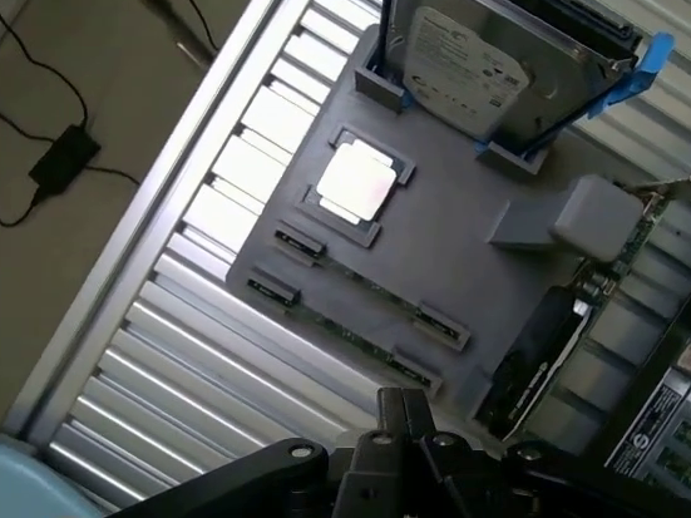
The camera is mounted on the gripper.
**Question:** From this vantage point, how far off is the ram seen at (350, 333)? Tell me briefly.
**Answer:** I'd estimate 33.8 cm.

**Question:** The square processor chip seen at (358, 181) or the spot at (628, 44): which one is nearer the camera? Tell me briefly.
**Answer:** The spot at (628, 44) sits closer.

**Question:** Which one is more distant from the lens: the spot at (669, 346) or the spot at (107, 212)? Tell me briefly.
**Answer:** I'd go with the spot at (107, 212).

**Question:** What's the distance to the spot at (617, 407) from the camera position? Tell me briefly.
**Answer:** That's 32.3 cm.

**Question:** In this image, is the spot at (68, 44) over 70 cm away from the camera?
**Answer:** Yes.

